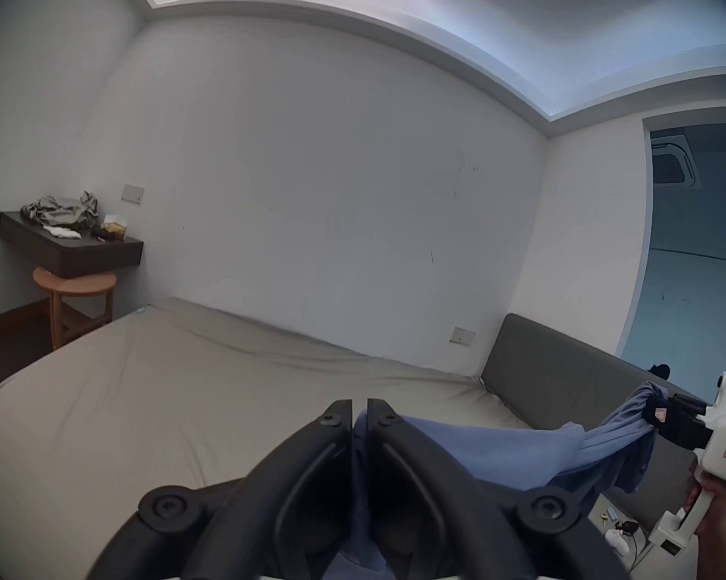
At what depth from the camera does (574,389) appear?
2.921 feet

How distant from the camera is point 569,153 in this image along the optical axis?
1240mm

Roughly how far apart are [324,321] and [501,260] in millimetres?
1155

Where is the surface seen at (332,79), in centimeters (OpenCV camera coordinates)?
(-17.0, -118.8, 115.0)

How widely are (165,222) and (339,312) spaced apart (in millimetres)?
1115

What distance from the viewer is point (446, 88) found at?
4.123 feet

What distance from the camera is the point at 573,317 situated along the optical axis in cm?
108.6

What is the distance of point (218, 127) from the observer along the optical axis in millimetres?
1098

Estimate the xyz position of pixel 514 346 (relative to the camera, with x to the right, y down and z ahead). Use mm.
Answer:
(913, 338, 1373)

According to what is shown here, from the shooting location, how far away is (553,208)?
135.8cm

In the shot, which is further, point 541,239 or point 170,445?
point 541,239

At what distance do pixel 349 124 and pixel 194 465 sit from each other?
60.96 inches

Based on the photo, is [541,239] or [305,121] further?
[541,239]

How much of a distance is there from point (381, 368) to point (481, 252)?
0.906 metres

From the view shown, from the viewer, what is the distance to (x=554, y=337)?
1.111 m

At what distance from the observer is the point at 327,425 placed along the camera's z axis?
0.086 m

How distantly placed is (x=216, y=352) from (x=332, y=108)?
4.368ft

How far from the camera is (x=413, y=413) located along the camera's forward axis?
3.206 ft

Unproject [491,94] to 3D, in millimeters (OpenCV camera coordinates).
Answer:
(866, -1313, 1280)

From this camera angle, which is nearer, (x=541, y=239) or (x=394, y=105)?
(x=394, y=105)

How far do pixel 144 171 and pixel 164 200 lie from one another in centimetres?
26.1
